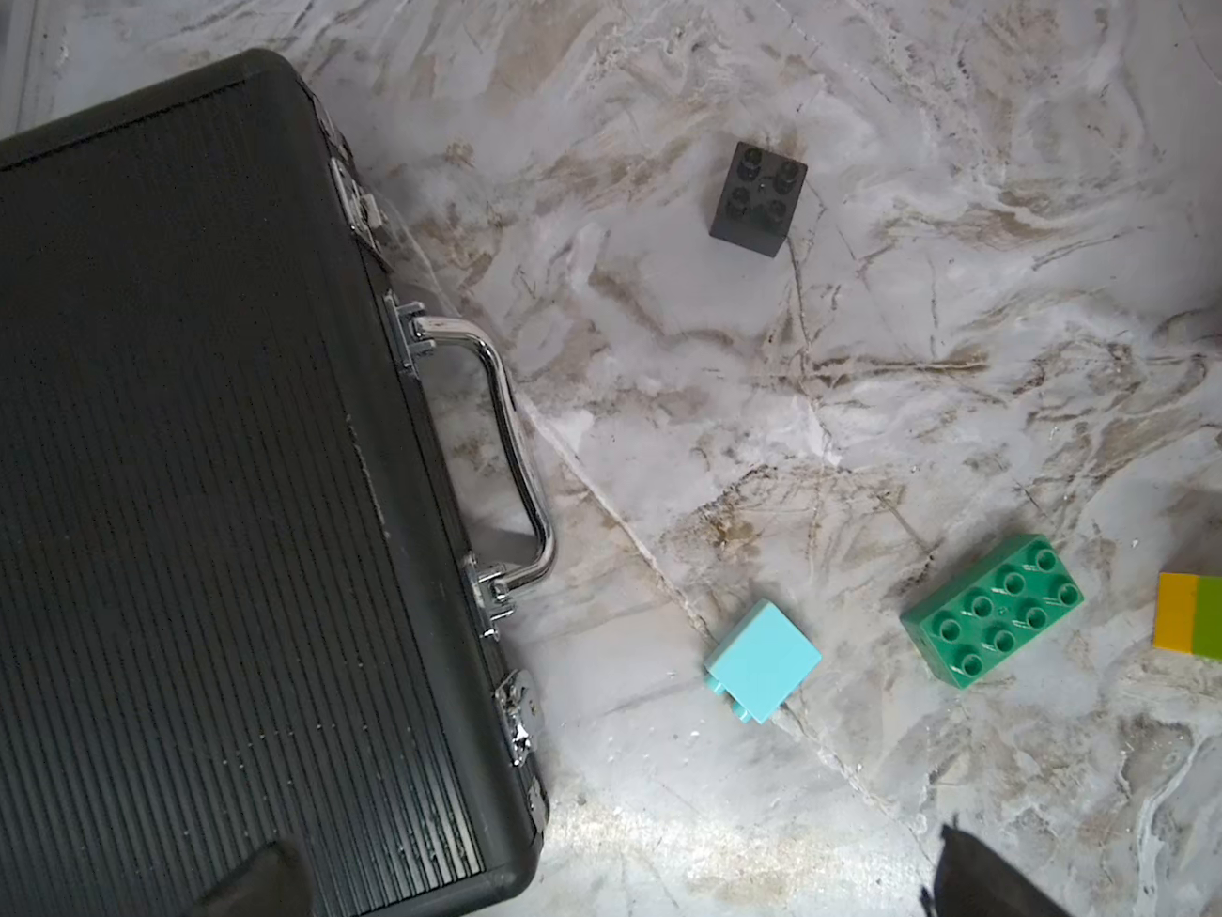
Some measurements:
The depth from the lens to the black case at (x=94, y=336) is nine inches.
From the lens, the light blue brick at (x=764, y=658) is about eleven inches away.
